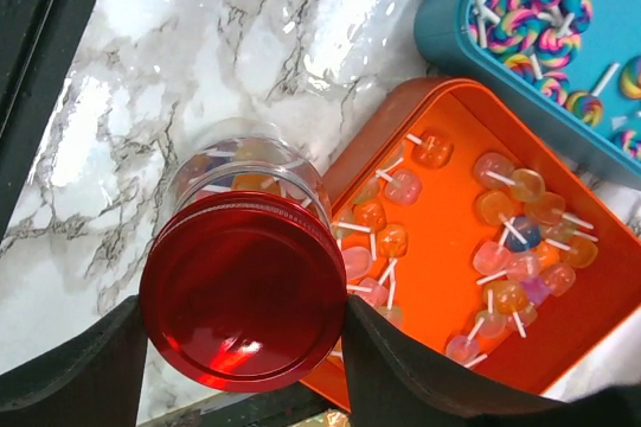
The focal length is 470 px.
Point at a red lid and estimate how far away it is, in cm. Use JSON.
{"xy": [244, 278], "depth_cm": 13.4}
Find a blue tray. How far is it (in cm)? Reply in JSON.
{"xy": [444, 43], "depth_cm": 23.1}
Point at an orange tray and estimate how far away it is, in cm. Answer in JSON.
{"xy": [440, 300], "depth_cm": 32.0}
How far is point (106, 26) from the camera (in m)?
0.253
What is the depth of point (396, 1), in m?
0.258
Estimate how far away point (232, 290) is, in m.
0.135
